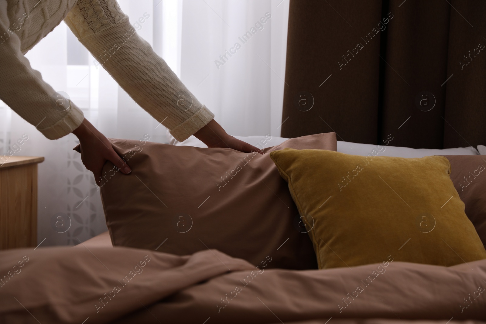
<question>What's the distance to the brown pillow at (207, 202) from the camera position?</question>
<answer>About 124.6 centimeters from the camera.</answer>
